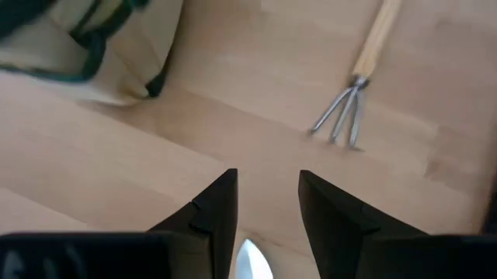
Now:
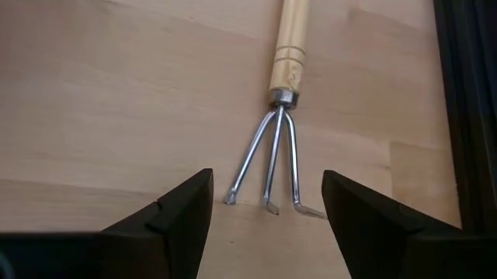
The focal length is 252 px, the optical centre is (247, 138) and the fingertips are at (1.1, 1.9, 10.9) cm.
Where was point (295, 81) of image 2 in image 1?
[369, 71]
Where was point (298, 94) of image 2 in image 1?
[369, 80]
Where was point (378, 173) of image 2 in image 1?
[422, 148]
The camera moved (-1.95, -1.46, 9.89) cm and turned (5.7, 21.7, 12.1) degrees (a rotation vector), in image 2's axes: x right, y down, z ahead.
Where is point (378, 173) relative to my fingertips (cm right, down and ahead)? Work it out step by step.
Same point in image 1: (422, 148)
Lens distortion: small
Corrected for the turn = (422, 148) rotated by (-5.7, -21.7, -12.1) degrees = (307, 148)
Disparity in x = 307 - 378 = -71 px
Pixels from centre = 307 - 247 = 60 px
Depth = (focal length * move right - pixels from centre * move ahead) / disparity = (252 * (-1.95) - 60 * 9.89) / (-71) = (-491.4 - 593.4) / (-71) = -1084.8 / (-71) = 15.3 cm
Right of the camera = (x - centre x) * depth / focal length = (378 - 247) * 15.3 / 252 = 8.0 cm
Down from the camera = (y - centre y) * depth / focal length = (173 - 138) * 15.3 / 252 = 2.1 cm
From the fingertips = (right, down, depth) - fingertips = (8.0, 2.1, 15.3) - (1.1, 1.9, 10.9) = (6.9, 0.2, 4.4) cm
Between the fingers? no
